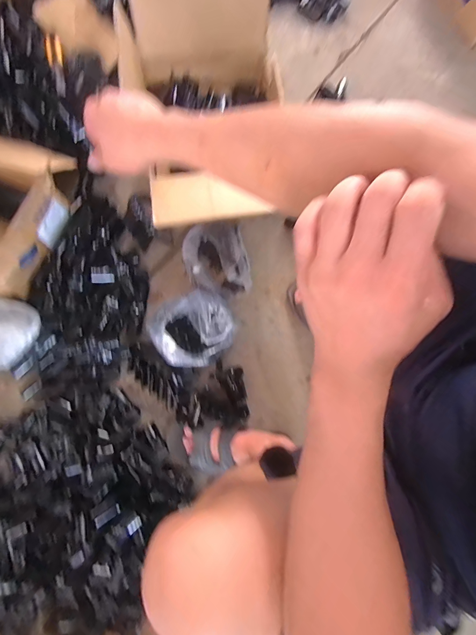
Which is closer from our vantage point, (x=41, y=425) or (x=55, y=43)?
(x=41, y=425)

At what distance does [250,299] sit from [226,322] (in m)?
0.10

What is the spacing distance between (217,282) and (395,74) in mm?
865

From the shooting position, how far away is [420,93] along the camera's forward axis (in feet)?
3.08

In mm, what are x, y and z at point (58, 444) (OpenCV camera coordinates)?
(-400, 284, 682)

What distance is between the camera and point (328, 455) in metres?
0.24

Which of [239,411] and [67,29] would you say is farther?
[67,29]

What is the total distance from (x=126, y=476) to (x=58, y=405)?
23.1cm

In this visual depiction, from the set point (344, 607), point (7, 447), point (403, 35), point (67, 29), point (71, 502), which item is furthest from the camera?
point (403, 35)

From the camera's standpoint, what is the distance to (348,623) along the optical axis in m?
0.21

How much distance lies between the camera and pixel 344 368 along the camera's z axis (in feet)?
0.76

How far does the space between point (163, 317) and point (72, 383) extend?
0.27 metres

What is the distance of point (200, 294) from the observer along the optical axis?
0.72 m

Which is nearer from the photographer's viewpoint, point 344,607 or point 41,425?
point 344,607

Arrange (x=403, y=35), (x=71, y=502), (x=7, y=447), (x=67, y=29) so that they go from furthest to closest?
(x=403, y=35) → (x=67, y=29) → (x=7, y=447) → (x=71, y=502)

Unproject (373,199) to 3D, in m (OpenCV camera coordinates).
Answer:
(0.082, -0.072, 0.185)

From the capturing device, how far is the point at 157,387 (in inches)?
28.46

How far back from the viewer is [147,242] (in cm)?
79.8

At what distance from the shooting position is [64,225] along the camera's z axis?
0.77 meters

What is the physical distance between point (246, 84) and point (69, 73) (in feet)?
1.48

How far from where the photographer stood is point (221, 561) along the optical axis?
0.810 feet

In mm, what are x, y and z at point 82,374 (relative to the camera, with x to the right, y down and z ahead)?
(-365, 134, 719)

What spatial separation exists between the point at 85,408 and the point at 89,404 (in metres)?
0.01
